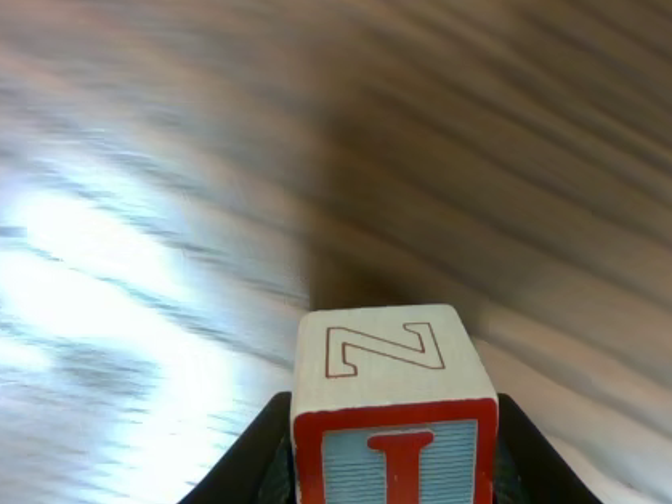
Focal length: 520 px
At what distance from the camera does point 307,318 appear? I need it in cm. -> Roughly 9.8 centimeters from the viewpoint.
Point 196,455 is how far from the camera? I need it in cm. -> Somewhere near 12.4 centimeters.
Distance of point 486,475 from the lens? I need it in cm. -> Maybe 7.9 centimeters.
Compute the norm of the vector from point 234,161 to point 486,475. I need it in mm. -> Roughly 71 millimeters in a straight line.
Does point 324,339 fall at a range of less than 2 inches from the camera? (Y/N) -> N
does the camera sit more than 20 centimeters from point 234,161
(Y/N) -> N
